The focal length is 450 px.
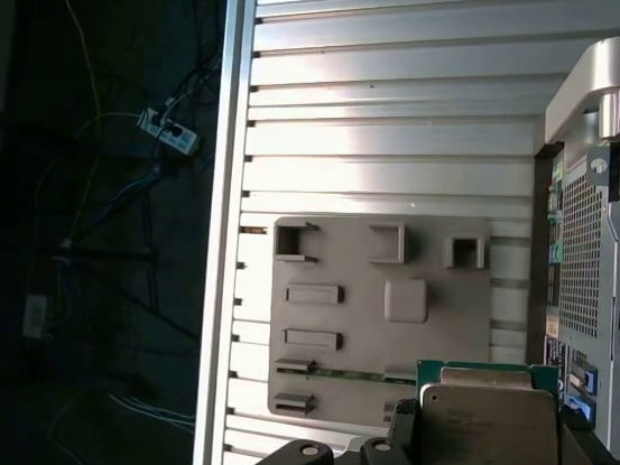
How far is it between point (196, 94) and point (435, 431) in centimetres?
142.3

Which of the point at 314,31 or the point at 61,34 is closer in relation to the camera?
the point at 314,31

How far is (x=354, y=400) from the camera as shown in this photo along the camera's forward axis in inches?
14.43

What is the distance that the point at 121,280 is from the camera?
1.46 metres

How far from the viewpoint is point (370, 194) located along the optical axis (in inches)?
15.46

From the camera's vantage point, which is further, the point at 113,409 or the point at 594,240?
the point at 113,409

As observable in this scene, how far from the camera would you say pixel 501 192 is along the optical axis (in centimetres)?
35.9

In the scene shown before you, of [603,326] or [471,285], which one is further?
[471,285]

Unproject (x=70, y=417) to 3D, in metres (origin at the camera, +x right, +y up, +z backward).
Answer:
(-0.804, -0.620, -1.474)

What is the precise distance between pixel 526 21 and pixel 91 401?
158.7 centimetres

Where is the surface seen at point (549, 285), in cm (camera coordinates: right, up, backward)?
(18.4, -4.0, -33.2)

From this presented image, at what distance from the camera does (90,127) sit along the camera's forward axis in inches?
61.68

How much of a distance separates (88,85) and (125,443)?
1210mm

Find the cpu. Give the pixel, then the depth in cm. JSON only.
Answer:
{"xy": [487, 446], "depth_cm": 14.3}

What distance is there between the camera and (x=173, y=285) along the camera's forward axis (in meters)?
1.39

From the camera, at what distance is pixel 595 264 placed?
25.1cm

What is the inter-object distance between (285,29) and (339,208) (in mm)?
185

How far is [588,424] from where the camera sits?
140 millimetres
